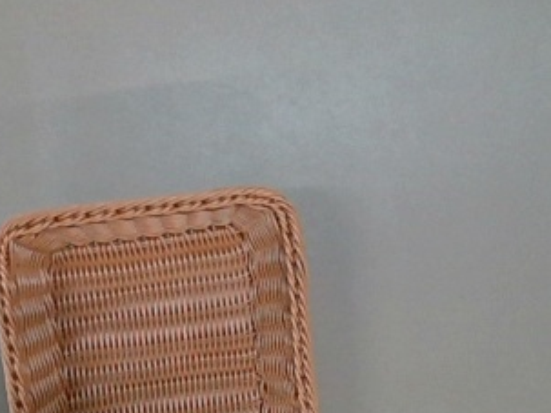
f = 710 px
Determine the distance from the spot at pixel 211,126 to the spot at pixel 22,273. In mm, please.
About 199 mm, straight-line.
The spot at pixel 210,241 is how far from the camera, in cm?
Estimated at 60.2 cm.
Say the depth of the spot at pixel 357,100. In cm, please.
Somewhere near 61.9 cm.
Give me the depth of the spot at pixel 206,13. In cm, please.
Depth: 59.9 cm.
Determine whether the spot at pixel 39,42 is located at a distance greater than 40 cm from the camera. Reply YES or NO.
YES
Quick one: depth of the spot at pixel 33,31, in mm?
Close to 579 mm.
